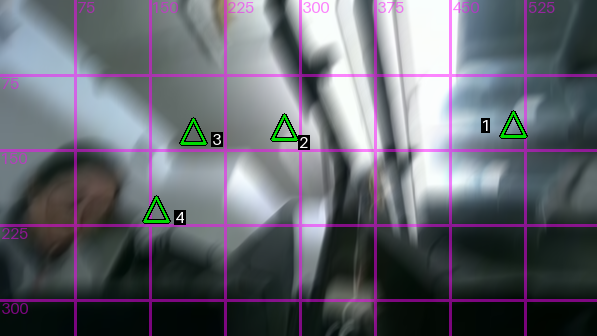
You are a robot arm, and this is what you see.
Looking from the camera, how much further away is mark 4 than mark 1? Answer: 1.97 meters
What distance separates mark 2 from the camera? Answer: 3.16 meters
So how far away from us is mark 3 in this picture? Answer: 3.57 meters
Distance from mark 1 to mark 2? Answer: 2.07 meters
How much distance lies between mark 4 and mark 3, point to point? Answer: 1.02 meters
